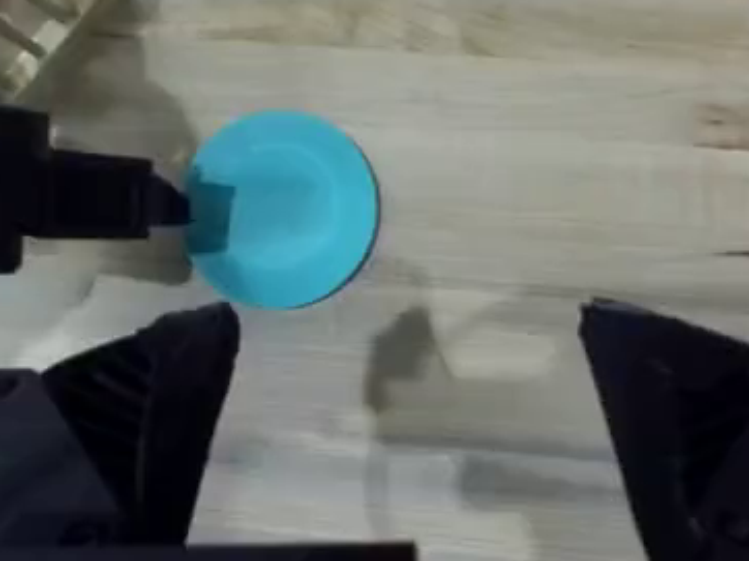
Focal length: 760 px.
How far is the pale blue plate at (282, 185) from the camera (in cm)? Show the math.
Real size ~ 11.2 cm
Edges: (282, 112), (282, 307)
Apparent size = 307 - 112 = 195 px
Distance from the camera = focal length * real size / apparent size = 760 * 11.2 / 195 = 43.7 cm
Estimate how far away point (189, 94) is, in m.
0.450
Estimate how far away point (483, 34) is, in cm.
44.0
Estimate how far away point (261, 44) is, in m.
0.449
